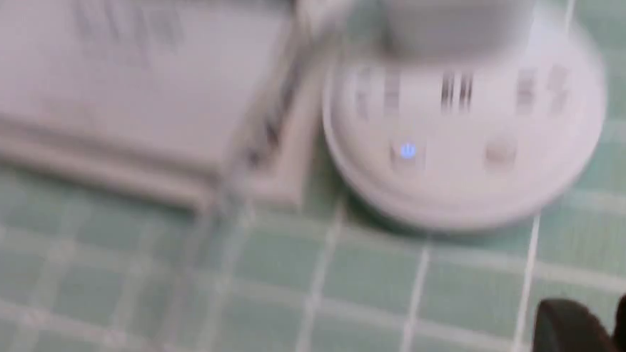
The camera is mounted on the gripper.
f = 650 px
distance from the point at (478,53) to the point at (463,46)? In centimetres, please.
Roughly 1.1 centimetres
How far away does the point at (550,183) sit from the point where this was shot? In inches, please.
Roughly 11.7 inches
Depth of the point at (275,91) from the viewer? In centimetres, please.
Roughly 35.8 centimetres
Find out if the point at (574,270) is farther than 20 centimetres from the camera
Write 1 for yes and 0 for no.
1
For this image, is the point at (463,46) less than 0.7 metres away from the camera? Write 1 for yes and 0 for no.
1
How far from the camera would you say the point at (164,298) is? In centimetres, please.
Roughly 35.1 centimetres
